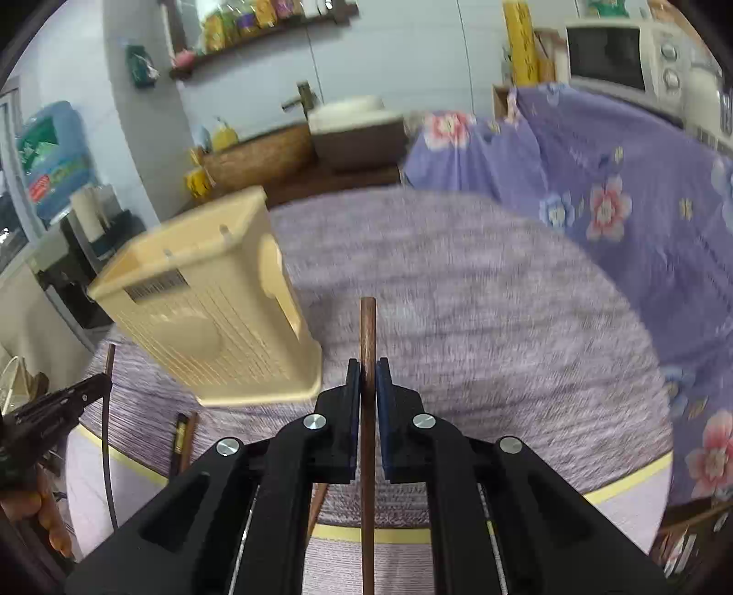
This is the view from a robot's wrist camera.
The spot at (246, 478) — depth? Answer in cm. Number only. 6.1
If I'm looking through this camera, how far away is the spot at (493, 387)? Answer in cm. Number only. 19.8
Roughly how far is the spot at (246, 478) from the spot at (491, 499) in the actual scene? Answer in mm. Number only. 67
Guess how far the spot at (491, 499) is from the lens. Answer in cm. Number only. 5.5
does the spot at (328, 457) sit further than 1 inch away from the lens Yes.
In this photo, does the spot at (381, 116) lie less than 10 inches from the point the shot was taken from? No.
